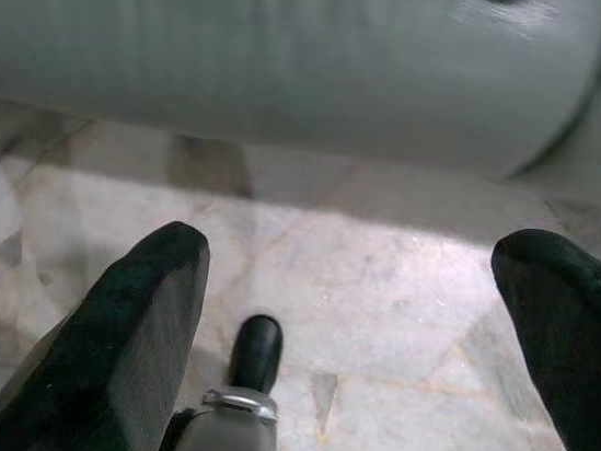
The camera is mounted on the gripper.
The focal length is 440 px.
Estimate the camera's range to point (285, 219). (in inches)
26.2 in.
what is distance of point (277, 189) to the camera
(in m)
0.669 m.
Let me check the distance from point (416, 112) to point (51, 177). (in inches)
24.7 in.
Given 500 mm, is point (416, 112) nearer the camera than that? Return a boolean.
True
